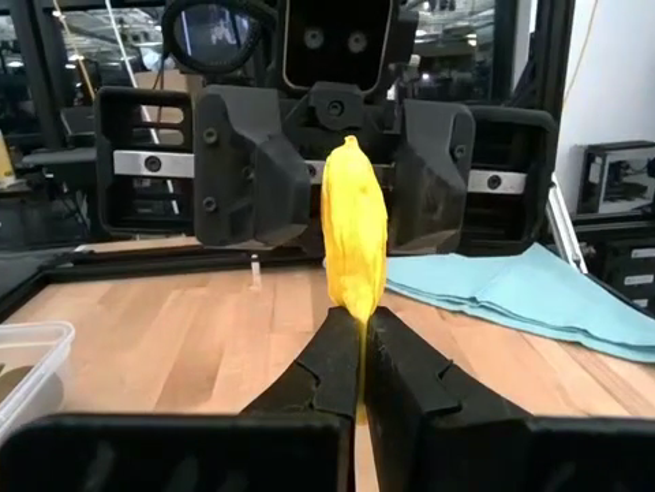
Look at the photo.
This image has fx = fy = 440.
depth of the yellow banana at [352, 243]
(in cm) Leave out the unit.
10.8
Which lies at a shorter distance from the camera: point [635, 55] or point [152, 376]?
point [152, 376]
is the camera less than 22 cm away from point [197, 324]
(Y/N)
N
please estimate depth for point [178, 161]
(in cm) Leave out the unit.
17.7
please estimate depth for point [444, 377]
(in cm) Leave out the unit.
6.9
